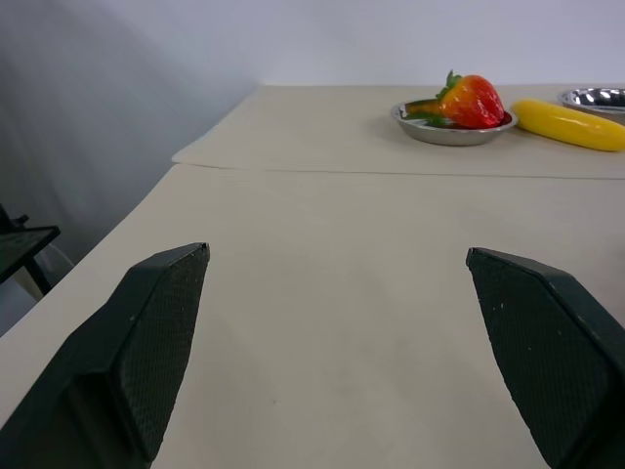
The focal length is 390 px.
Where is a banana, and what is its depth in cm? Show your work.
Location: (569, 124)
Endpoints: (564, 142), (573, 110)
Span in pixels = sqrt((573 - 564)^2 + (142 - 110)^2) = 33 px
Actual span ≈ 3.9 cm
Distance = focal length * actual span / span in pixels = 390 * 3.9 / 33 = 46.1 cm
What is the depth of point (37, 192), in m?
1.021
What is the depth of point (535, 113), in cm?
45.1
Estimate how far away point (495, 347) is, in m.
0.089
